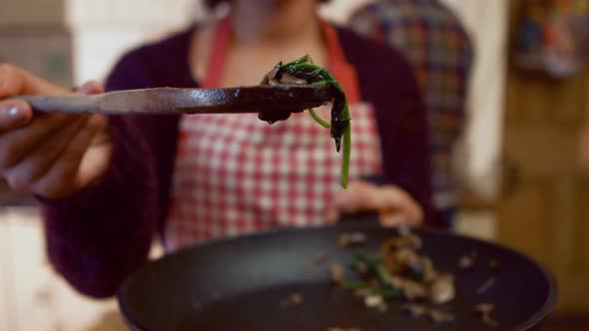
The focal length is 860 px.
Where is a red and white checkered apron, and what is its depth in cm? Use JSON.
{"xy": [263, 170], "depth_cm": 121.8}
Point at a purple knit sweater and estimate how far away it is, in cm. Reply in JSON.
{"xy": [150, 155], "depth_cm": 100.8}
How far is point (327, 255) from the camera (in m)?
0.999
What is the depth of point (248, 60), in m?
1.253
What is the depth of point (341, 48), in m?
1.302
